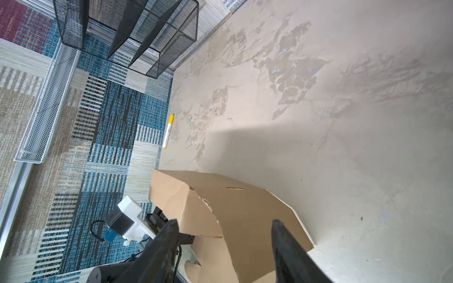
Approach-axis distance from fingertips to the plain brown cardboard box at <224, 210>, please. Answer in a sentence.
The forward distance from the fingertips along the gripper's axis to the plain brown cardboard box at <224, 210> is 6.3 cm.

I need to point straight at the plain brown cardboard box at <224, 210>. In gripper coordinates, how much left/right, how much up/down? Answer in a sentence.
The in-plane displacement from the gripper axis to the plain brown cardboard box at <224, 210> amounts to 0.1 cm left and 5.7 cm down.

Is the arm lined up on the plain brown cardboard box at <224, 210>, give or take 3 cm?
No.

